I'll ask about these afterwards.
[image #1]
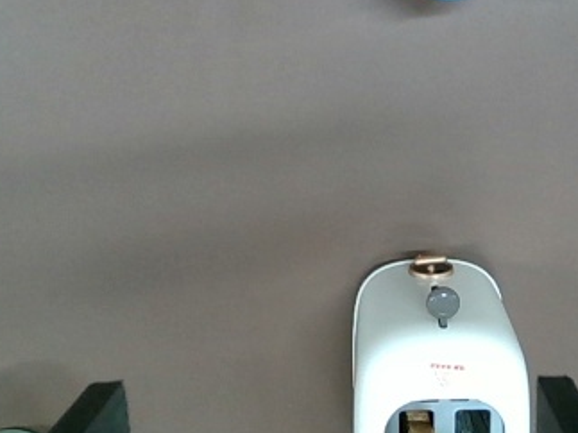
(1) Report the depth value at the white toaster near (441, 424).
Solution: approximately 52.1 cm
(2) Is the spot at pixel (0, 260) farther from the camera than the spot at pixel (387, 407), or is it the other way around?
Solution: the spot at pixel (0, 260)
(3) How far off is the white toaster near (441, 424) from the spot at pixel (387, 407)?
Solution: approximately 4.4 cm
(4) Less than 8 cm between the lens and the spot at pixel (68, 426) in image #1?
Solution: no
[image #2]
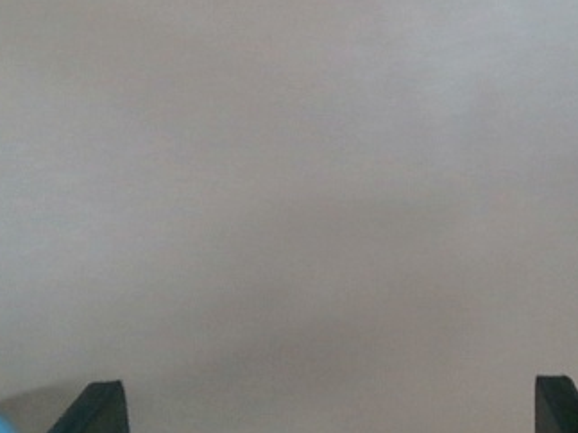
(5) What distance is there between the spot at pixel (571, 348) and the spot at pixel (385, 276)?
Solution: approximately 15.4 cm
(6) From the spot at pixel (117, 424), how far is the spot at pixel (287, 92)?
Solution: approximately 40.0 cm
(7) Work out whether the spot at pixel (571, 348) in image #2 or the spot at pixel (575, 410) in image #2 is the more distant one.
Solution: the spot at pixel (571, 348) in image #2
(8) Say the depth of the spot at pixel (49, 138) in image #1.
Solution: approximately 66.4 cm
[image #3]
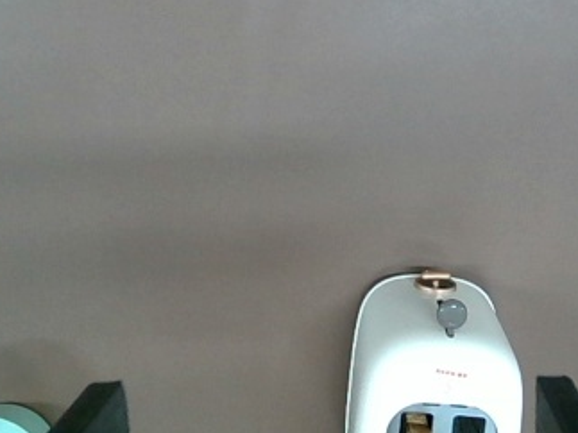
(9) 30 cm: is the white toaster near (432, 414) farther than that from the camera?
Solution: yes
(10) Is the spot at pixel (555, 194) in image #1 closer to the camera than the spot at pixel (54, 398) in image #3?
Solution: yes
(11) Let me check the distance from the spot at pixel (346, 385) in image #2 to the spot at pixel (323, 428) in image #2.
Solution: approximately 3.9 cm
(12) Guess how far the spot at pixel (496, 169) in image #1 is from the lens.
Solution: approximately 61.8 cm
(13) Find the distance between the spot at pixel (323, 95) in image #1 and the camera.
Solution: approximately 62.0 cm
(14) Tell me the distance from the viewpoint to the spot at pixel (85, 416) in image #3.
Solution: approximately 14.1 cm
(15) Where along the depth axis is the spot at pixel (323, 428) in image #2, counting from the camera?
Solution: approximately 56.6 cm
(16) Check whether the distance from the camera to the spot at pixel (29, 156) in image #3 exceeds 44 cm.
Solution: yes
